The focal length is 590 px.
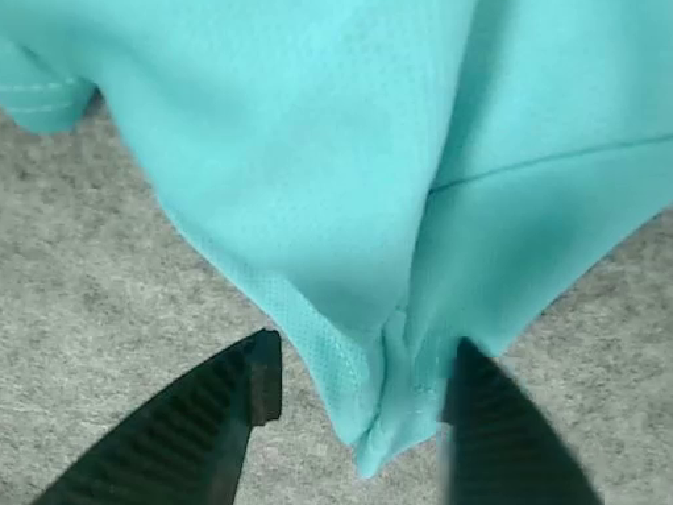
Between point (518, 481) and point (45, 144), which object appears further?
point (45, 144)

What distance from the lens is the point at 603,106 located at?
0.338 feet

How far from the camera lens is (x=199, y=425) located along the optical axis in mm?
100

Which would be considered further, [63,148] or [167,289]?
[167,289]

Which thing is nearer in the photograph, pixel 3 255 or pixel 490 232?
pixel 490 232

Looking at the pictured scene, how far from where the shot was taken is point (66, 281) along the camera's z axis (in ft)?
0.475

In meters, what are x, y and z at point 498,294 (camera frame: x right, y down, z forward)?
(0.034, 0.009, 0.126)

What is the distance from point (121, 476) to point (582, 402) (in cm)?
11.9

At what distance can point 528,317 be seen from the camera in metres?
0.130

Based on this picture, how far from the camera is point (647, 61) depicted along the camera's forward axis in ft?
0.323

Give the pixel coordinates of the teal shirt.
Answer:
(349, 133)

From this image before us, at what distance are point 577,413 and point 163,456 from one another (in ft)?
0.375

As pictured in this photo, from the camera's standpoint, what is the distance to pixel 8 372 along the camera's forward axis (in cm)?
16.8

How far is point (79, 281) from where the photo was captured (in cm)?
14.5

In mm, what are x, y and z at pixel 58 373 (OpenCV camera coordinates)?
(-78, 34, 166)

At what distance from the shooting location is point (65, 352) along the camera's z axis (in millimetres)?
161

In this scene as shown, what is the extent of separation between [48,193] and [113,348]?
1.90 inches

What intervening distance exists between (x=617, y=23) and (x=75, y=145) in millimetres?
103
